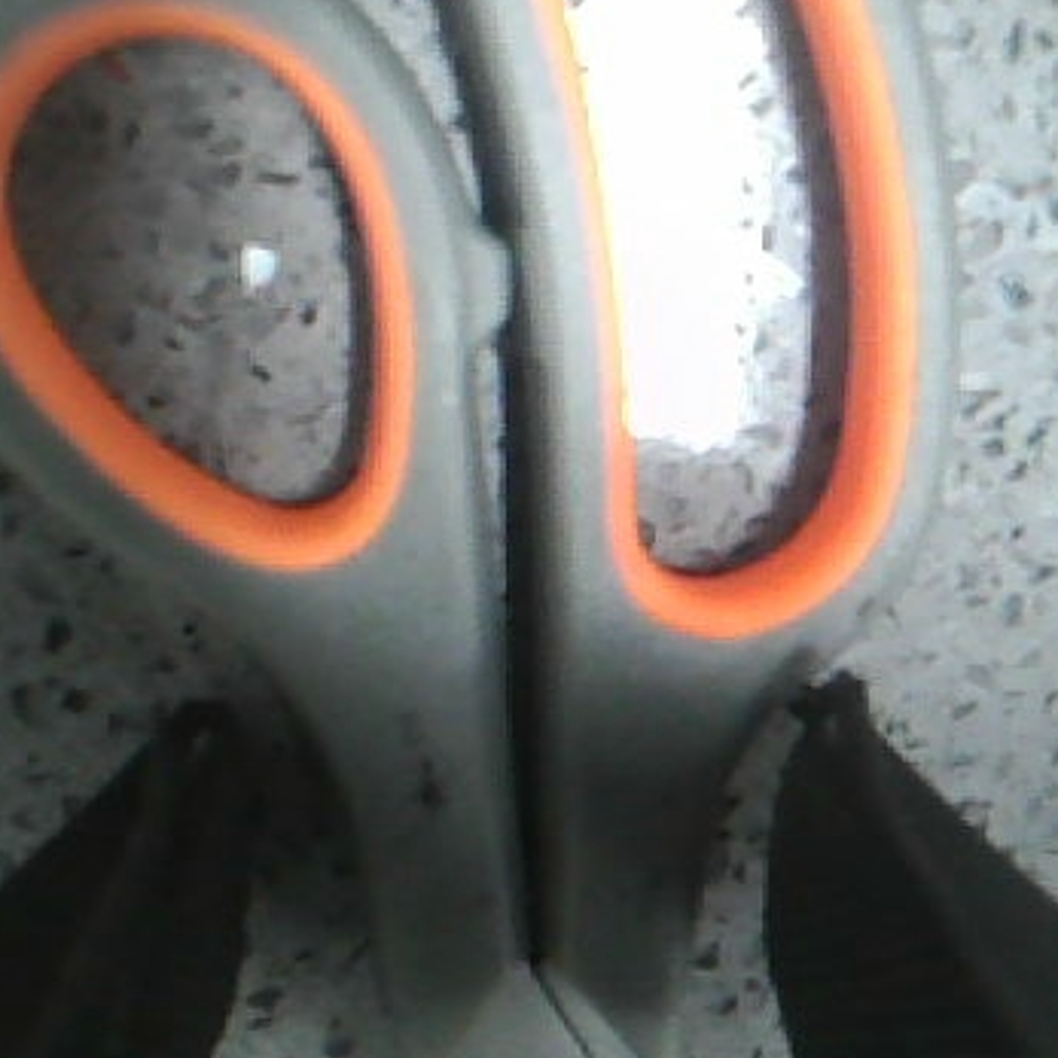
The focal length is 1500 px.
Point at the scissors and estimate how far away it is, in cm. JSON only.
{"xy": [532, 751], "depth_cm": 12.3}
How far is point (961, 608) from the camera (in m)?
0.131
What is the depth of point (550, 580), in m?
0.121
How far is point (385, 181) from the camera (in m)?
0.113
